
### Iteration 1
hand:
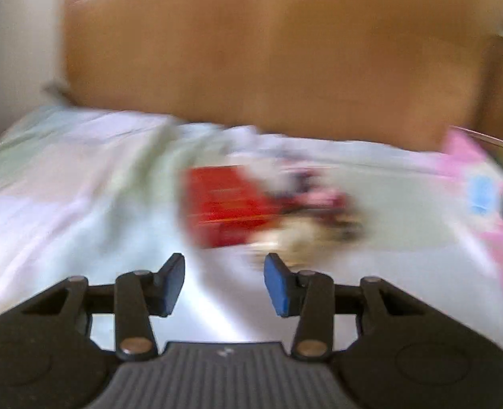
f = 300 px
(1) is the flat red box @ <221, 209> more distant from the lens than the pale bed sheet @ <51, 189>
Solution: no
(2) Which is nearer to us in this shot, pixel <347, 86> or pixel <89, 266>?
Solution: pixel <89, 266>

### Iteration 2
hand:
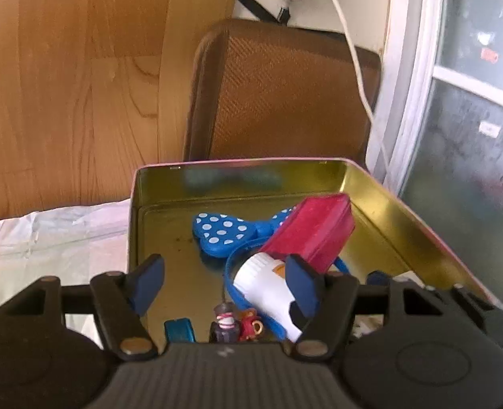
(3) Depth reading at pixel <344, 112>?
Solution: 19.4in
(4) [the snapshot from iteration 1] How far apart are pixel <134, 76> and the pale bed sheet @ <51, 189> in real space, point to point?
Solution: 9.2in
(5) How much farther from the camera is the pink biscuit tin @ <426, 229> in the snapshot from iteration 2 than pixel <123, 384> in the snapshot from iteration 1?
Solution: 9.9in
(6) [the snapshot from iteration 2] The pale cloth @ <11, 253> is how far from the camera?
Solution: 10.2in
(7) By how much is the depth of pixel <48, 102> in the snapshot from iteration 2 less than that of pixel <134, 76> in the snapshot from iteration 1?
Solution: 5.0in
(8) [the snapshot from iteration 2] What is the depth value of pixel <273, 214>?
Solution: 15.8in
